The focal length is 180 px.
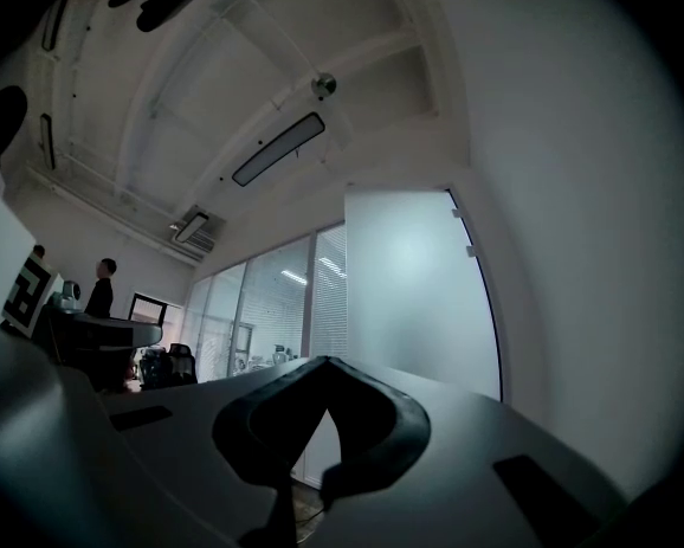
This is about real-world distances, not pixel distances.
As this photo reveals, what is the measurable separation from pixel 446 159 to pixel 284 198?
7.013ft

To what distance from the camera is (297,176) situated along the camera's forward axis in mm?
2514

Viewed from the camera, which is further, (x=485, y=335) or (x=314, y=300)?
(x=314, y=300)

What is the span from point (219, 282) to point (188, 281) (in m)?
1.804

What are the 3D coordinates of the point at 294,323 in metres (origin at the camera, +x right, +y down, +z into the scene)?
(-0.433, 0.455, 1.570)

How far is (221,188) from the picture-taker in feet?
8.528

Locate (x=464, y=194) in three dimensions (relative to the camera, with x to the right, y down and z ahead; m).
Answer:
(0.986, -0.626, 1.209)

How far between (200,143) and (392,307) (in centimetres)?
315.3

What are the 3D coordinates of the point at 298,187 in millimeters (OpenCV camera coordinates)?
(-615, -1240, 2365)

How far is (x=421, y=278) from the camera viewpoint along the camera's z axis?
957 mm

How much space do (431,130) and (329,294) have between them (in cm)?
213.9

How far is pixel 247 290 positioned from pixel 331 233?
1.301 m

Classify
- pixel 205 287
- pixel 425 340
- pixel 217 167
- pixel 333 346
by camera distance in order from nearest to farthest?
pixel 425 340 < pixel 333 346 < pixel 217 167 < pixel 205 287

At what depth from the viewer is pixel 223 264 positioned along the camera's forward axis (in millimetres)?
2743

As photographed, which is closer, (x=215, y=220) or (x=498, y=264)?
(x=498, y=264)

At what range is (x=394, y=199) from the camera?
1.208 m

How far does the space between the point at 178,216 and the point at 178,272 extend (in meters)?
1.321

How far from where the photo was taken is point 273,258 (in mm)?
2049

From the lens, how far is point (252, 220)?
2.730m

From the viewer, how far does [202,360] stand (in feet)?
7.115

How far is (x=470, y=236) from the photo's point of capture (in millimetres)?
1101

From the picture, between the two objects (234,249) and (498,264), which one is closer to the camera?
(498,264)

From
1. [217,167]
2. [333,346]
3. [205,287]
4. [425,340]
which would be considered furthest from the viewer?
[205,287]
